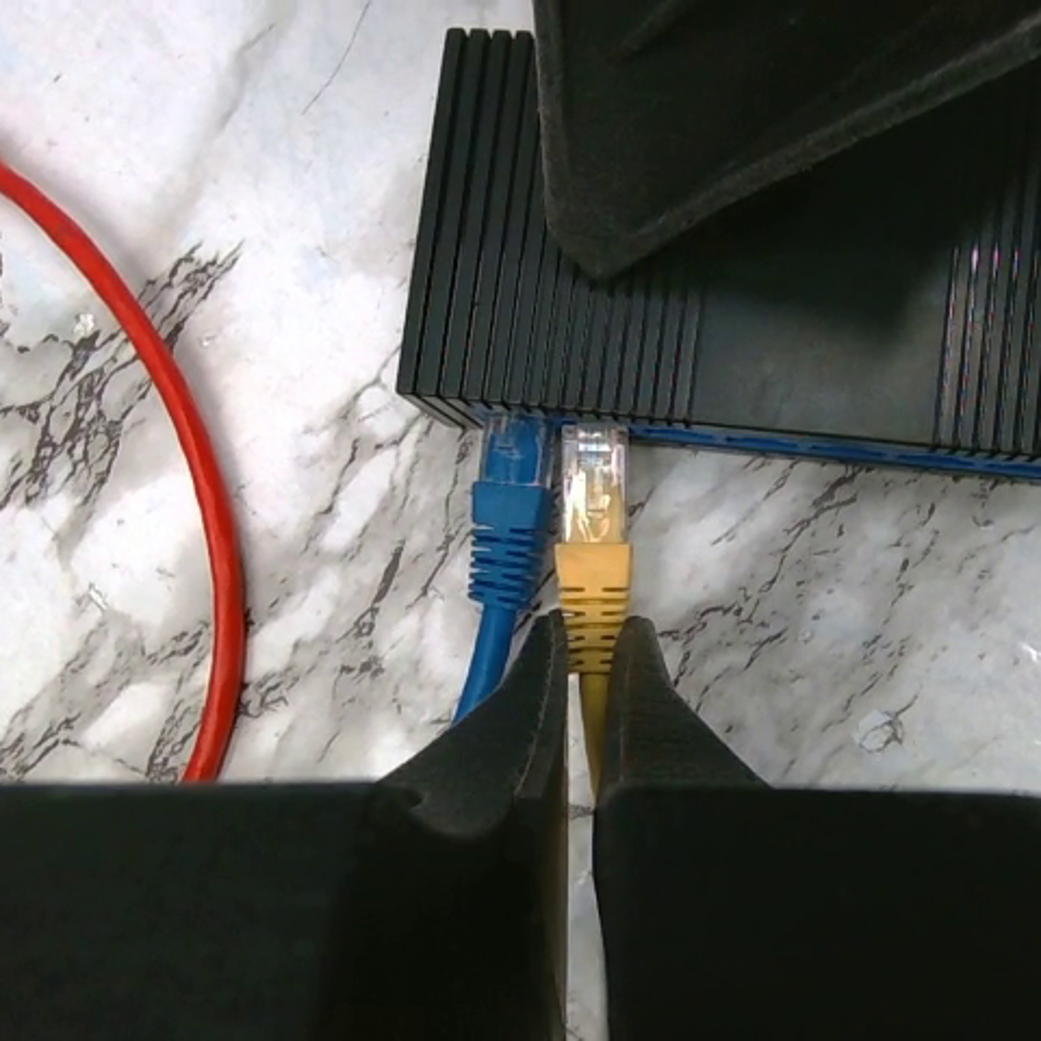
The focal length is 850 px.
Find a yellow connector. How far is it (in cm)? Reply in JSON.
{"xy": [595, 554], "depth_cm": 14.4}
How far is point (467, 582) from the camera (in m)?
0.168
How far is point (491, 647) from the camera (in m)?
0.157
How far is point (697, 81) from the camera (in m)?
0.105
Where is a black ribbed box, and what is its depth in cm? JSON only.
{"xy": [1037, 283], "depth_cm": 13.3}
